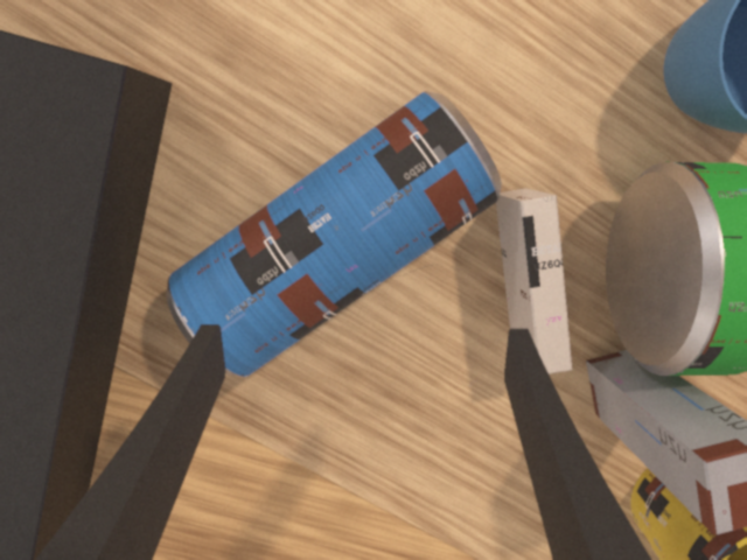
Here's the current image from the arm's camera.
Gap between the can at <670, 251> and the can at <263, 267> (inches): 2
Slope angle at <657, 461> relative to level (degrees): 90
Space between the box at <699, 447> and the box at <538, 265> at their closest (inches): 1
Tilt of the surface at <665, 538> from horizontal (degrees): 87
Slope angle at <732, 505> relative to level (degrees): 0
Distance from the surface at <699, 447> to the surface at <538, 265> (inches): 3
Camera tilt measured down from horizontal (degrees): 77
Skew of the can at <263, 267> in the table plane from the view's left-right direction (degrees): 35
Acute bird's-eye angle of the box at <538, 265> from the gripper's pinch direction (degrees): 81
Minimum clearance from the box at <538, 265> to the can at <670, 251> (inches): 1
